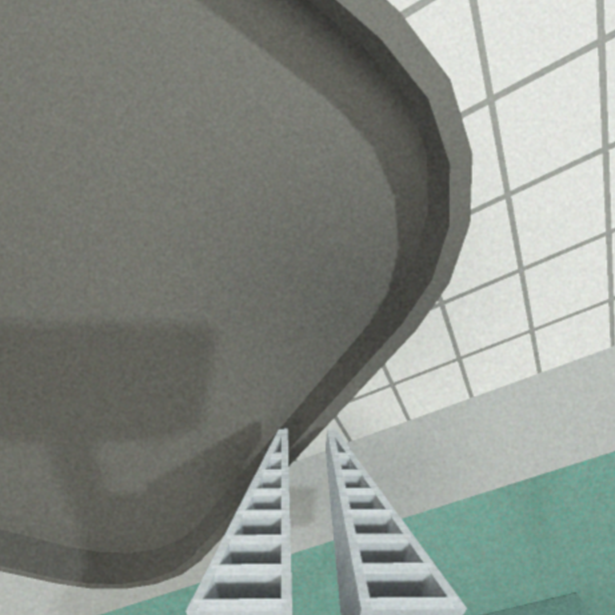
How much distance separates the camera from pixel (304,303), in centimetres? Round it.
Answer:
11 centimetres
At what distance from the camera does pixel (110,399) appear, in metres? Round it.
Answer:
0.12 metres
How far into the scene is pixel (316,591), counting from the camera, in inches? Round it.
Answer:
80 inches
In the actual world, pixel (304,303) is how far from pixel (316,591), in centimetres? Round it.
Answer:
251 centimetres
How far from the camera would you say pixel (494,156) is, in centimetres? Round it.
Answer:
10 centimetres
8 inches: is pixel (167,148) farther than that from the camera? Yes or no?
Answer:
No
